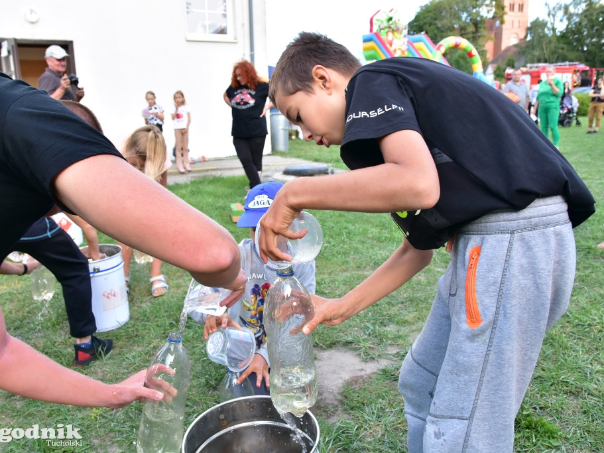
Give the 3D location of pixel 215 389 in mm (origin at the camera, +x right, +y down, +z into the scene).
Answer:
(-512, 970, 2838)

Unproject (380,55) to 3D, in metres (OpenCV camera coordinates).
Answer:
(2.55, -5.56, 15.53)

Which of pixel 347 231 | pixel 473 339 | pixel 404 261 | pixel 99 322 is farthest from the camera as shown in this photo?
pixel 347 231

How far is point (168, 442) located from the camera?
237 cm

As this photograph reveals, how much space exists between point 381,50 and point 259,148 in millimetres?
9723

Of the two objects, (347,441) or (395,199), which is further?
(347,441)

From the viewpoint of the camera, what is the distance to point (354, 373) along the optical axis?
9.62 feet

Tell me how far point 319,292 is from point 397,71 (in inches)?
111

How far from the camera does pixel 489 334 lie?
1.44 metres

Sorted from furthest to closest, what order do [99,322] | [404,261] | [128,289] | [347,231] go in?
1. [347,231]
2. [128,289]
3. [99,322]
4. [404,261]

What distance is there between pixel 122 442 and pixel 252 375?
73cm

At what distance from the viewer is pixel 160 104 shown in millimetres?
11589

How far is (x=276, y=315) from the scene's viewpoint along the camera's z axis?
211 centimetres

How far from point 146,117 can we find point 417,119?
9.85 metres

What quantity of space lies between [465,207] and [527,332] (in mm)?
448

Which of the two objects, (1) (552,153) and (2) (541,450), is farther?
(2) (541,450)

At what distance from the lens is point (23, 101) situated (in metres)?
0.98

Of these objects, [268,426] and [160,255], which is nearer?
[160,255]

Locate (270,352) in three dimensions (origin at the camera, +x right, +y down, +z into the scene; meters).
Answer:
(-0.15, 0.60, 2.29)

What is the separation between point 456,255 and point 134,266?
4.19 metres

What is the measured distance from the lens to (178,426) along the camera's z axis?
2428 millimetres

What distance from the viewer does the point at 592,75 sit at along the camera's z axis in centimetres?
4033

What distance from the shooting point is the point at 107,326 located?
3.63 metres
